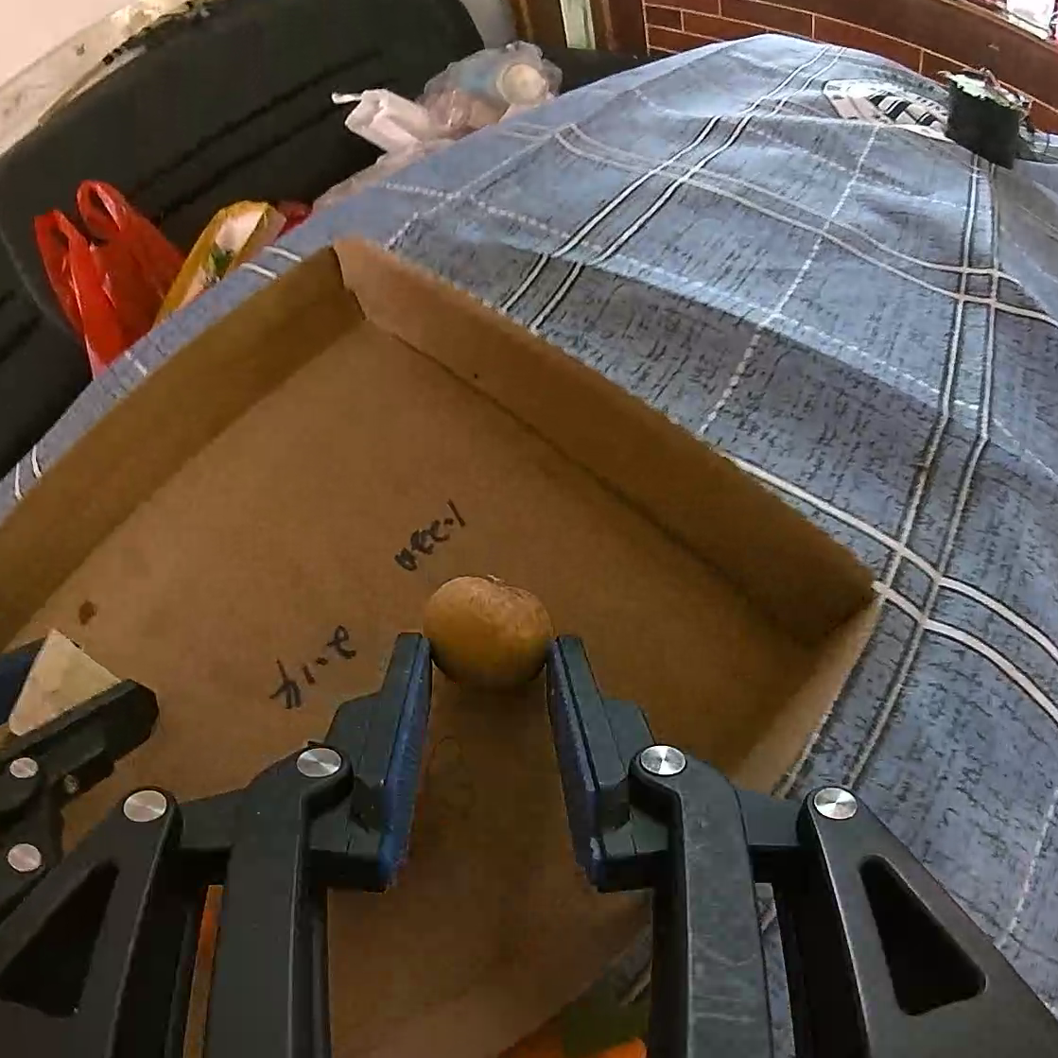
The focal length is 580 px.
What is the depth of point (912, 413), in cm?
15.0
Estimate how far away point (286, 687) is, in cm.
14.3
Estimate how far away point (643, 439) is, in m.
0.134
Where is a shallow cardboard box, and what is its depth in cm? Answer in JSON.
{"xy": [526, 354], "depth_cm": 15.0}
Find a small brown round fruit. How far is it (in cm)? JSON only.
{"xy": [488, 630], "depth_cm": 11.8}
